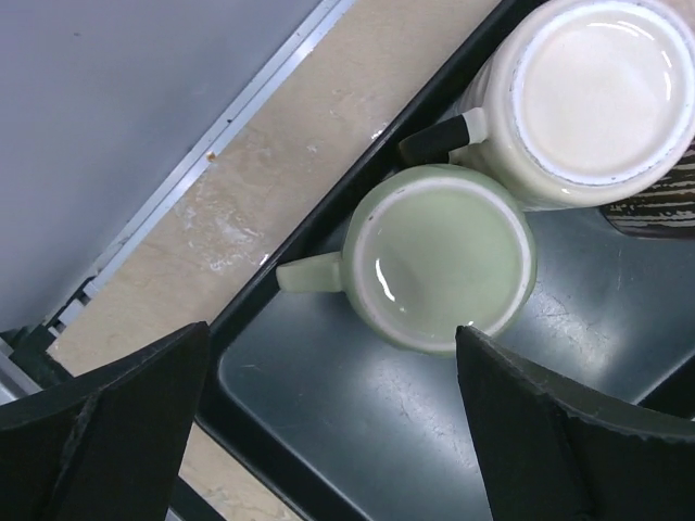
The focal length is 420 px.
<question>Distance of the point at (135,140) from the lens? Round it. Answer in a sentence.</question>
<answer>Its depth is about 24 centimetres.</answer>
<question>Could you check which is nearer to the camera, the point at (536,121) or the point at (607,255)? Answer in a sentence.</question>
<answer>The point at (536,121) is the nearer one.</answer>
<question>farther from camera: the point at (427,368) or the point at (122,79)? Answer in a sentence.</question>
<answer>The point at (427,368) is the farther one.</answer>
<question>Based on this photo, what's the distance between the point at (607,255) and the point at (135,140)? Round it. Tell me briefly.</question>
<answer>About 28 centimetres, straight-line.</answer>
<question>dist the point at (12,371) to the point at (122,79)? Round it. Tell me briefly.</question>
<answer>Roughly 23 centimetres in a straight line.</answer>
<question>What depth does the camera see the point at (105,56) at? Round it. Answer in a sentence.</question>
<answer>Its depth is about 18 centimetres.</answer>
<question>How far is the point at (12,371) from where the picture was taken? Round it. Tell me briefly.</question>
<answer>Depth: 30 centimetres.</answer>
<question>Estimate how far the point at (536,121) lies from the point at (427,368) in the physical scene. Round it. Answer in a sentence.</question>
<answer>My estimate is 16 centimetres.</answer>
